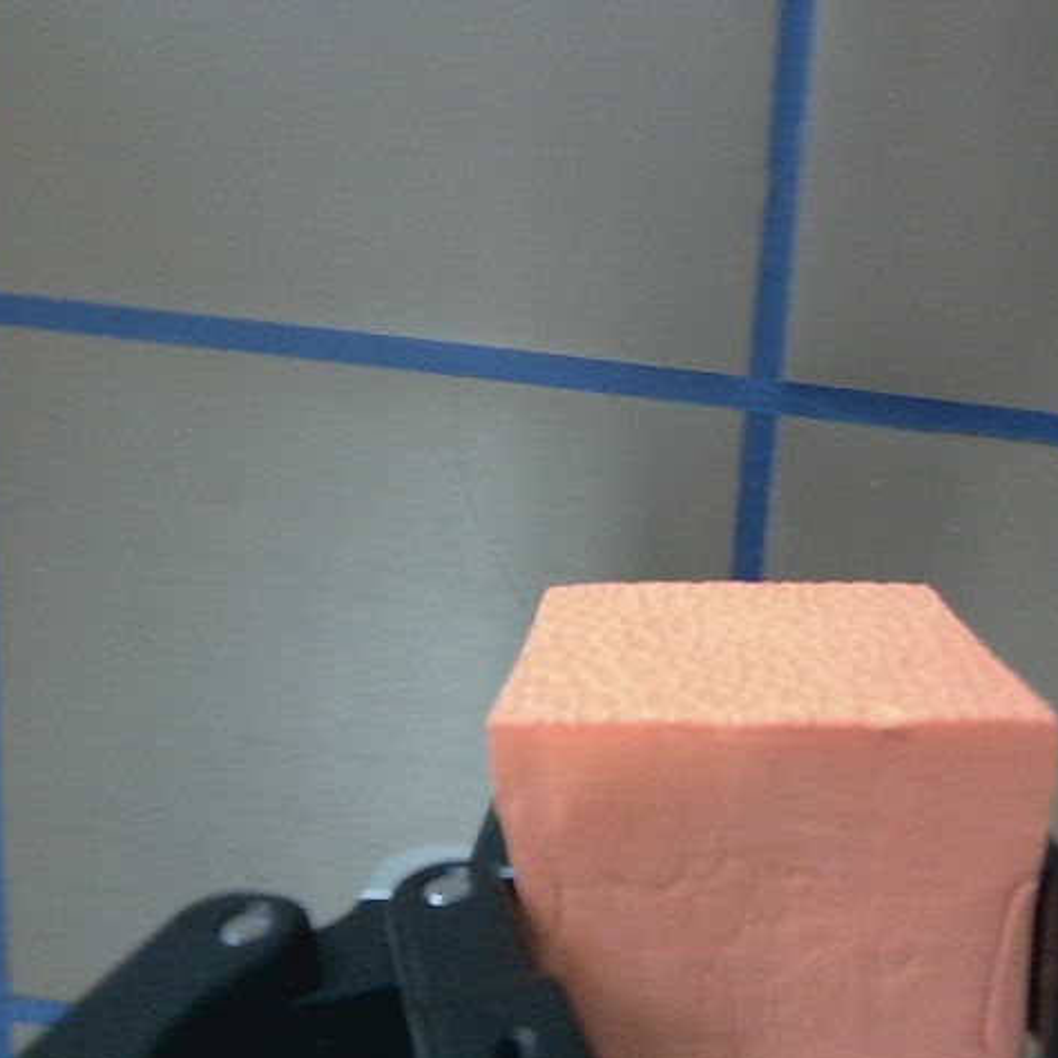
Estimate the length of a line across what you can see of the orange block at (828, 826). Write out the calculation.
Actual size ~ 5.6 cm
Endpoints: (503, 826), (1047, 826)
Size in pixels = 1047 - 503 = 544 px
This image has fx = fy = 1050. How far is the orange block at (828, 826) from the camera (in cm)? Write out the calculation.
Distance from the camera = focal length * actual size / size in pixels = 1050 * 5.6 / 544 = 10.8 cm
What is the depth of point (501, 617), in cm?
30.9
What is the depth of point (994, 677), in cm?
11.6
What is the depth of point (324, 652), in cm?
31.3
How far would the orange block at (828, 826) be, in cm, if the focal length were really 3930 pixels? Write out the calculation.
Distance from the camera = focal length * actual size / size in pixels = 3930 * 5.6 / 544 = 40.5 cm
